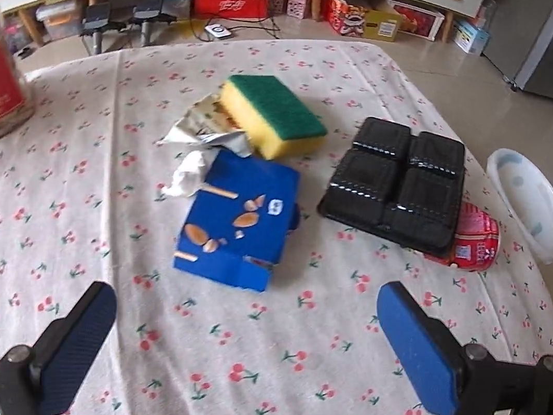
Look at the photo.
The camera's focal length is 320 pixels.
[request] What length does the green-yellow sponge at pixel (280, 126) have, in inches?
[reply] ~3.7 inches
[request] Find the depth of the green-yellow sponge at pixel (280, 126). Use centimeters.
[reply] ~24.5 centimeters
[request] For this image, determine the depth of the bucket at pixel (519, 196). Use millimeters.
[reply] ~386 millimeters
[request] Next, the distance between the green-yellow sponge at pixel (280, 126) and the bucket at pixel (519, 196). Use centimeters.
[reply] ~45.5 centimeters
